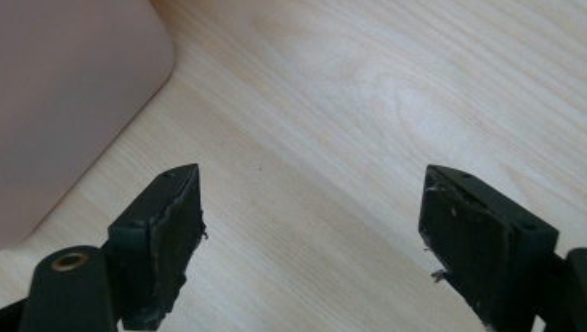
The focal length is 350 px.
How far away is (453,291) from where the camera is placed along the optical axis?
0.580ft

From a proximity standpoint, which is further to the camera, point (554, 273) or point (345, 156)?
point (345, 156)

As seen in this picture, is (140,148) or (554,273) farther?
(140,148)

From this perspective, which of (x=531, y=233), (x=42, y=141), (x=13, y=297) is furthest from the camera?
(x=13, y=297)

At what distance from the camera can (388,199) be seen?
182 mm

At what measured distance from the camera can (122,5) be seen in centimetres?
12.7

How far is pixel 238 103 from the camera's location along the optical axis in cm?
18.8

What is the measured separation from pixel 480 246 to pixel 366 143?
4.47 inches

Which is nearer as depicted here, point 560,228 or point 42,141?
point 42,141

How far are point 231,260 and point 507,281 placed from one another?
0.133 meters

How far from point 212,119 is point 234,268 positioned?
3.12 inches

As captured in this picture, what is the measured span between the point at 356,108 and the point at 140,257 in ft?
0.478

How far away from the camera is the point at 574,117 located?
0.622 ft

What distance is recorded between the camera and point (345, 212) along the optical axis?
181 mm

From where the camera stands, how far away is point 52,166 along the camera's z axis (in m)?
0.151

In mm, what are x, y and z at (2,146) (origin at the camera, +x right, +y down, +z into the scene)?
(-105, -7, 120)

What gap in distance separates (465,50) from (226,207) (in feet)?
0.509

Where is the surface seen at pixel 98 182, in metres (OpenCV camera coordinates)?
(-0.104, 0.009, 0.181)

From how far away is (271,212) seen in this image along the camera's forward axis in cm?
18.1

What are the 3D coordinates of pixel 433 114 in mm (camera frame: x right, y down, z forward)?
(75, -27, 189)

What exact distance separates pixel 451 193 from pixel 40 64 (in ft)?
0.431

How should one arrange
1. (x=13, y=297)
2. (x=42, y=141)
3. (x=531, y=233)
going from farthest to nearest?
(x=13, y=297), (x=42, y=141), (x=531, y=233)

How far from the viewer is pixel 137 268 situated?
2.66 inches
